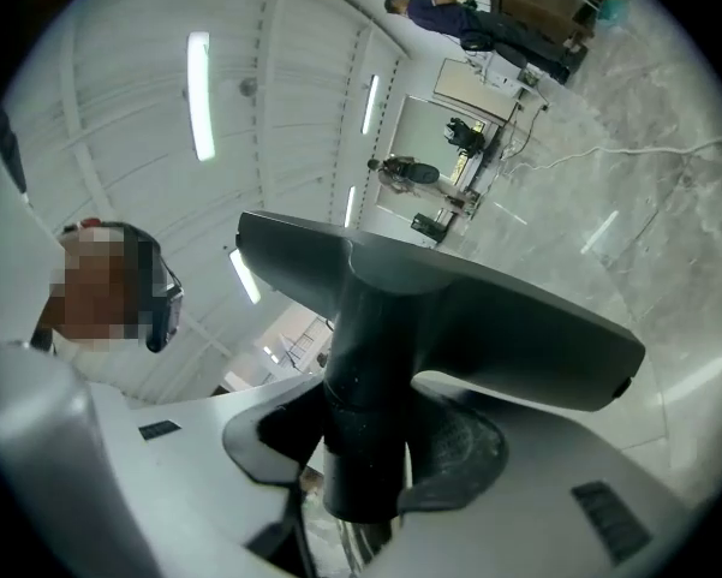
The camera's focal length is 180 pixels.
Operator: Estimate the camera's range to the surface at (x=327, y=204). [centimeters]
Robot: 396.7cm
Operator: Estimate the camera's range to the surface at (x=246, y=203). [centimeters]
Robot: 223.0cm
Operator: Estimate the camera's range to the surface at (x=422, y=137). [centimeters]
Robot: 344.8cm
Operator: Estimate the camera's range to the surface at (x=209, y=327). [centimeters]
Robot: 258.7cm
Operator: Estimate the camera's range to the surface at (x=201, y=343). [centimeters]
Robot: 246.9cm
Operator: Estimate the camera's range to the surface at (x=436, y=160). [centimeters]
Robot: 367.8cm
